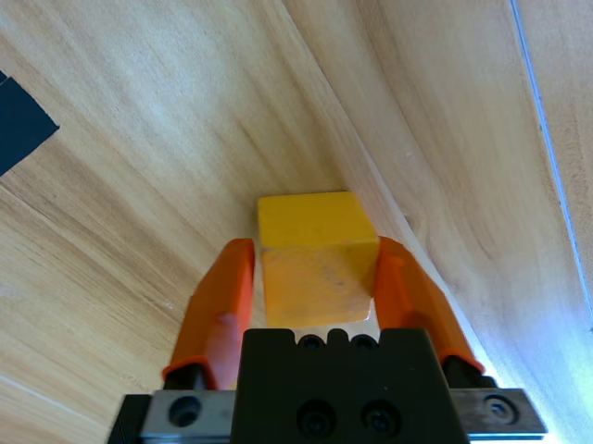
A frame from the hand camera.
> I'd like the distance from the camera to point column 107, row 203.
0.145 metres
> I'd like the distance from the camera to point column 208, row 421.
0.075 metres
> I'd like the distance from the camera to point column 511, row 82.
0.138 metres
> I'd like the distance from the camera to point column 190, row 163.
0.140 metres
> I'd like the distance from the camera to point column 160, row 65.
0.121 metres
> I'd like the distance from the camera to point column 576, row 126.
0.151 metres
